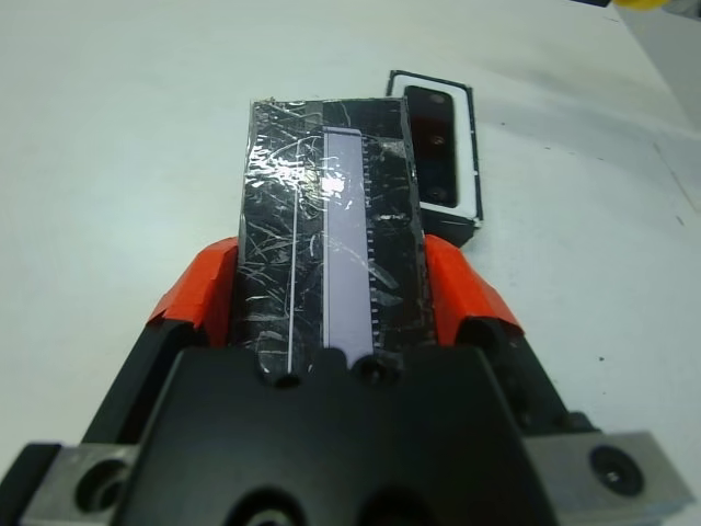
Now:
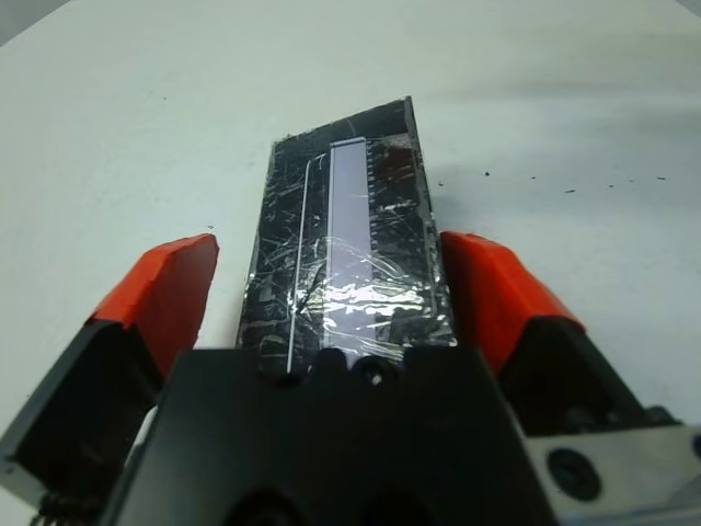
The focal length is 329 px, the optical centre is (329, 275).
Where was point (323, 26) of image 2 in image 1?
out of view
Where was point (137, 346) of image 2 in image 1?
on the gripper
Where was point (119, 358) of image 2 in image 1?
on the gripper
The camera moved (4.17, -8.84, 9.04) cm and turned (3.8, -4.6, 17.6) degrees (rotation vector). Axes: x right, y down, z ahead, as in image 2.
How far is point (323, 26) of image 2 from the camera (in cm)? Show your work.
In image 1: out of view, so can't triangulate
Estimated depth ≈ 26.5 cm
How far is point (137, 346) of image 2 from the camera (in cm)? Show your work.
In image 1: it moves with the camera, so can't triangulate
Estimated depth ≈ 7.8 cm
